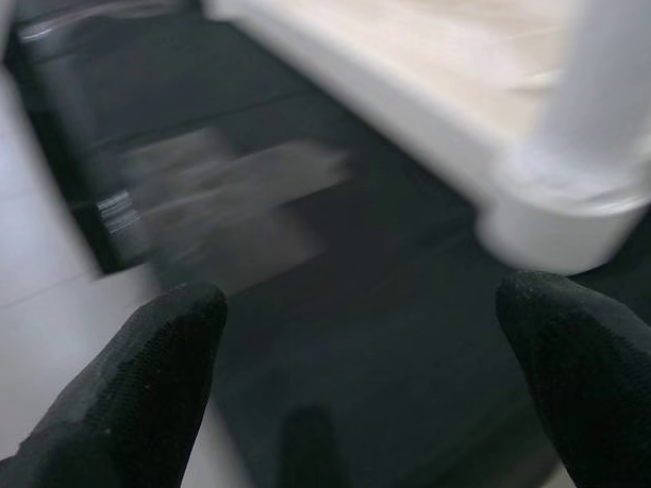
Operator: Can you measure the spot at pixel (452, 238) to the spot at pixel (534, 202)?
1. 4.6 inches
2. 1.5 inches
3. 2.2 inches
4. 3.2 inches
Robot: 3
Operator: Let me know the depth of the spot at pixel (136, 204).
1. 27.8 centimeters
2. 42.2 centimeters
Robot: 1
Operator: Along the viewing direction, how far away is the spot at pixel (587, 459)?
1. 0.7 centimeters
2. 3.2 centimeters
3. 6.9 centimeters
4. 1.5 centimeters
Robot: 3
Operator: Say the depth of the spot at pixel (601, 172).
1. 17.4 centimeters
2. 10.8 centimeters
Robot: 1
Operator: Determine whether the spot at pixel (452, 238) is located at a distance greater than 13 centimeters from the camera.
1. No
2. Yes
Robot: 2
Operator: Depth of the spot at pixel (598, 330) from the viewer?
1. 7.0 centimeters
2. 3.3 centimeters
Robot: 1
